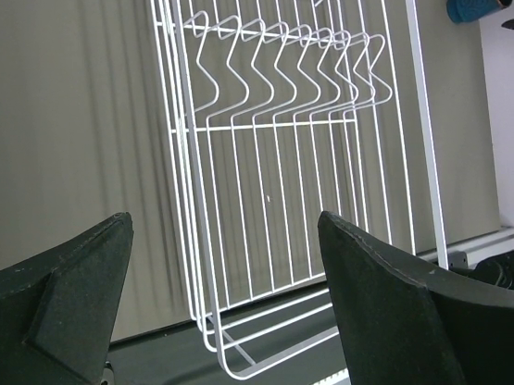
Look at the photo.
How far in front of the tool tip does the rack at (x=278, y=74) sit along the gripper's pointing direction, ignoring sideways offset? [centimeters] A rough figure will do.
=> Depth-wise, along the approach, the rack at (x=278, y=74) lies in front of the fingers by 31 centimeters.
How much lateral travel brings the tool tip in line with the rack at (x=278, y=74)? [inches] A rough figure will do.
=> The left/right displacement of the rack at (x=278, y=74) relative to the tool tip is 3 inches right.
